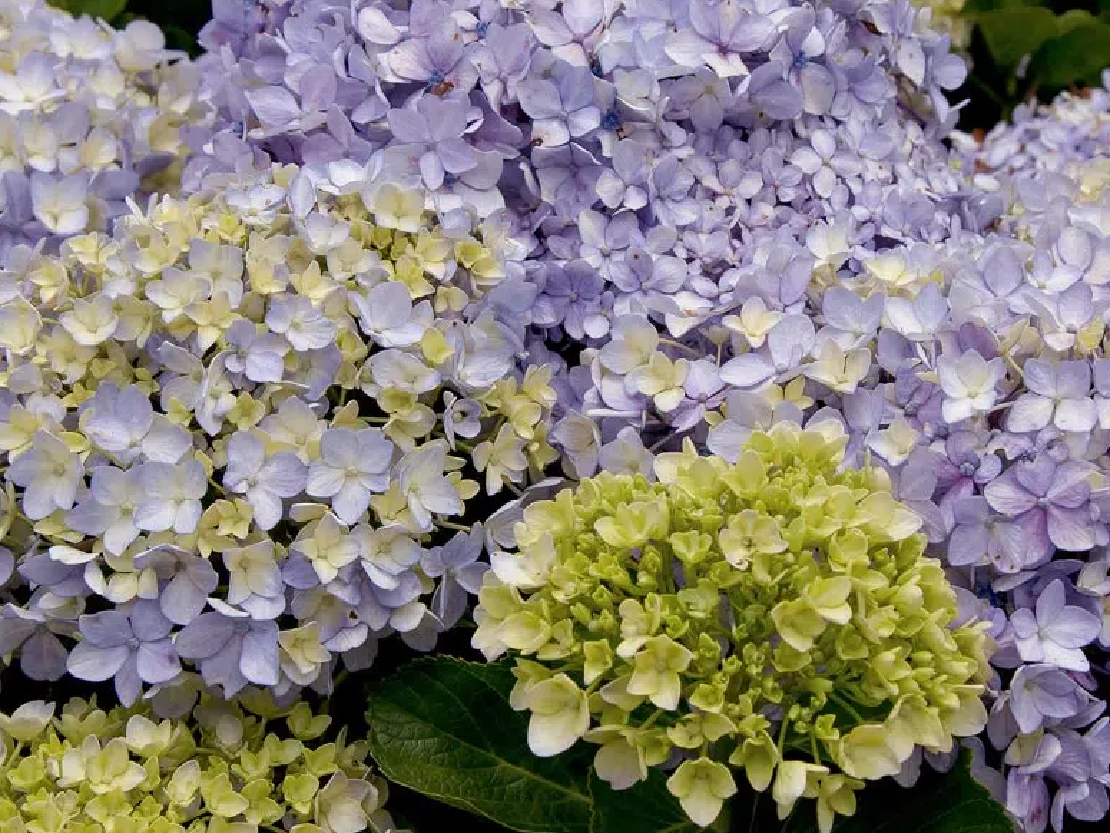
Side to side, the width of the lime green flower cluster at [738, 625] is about 11 centimeters.
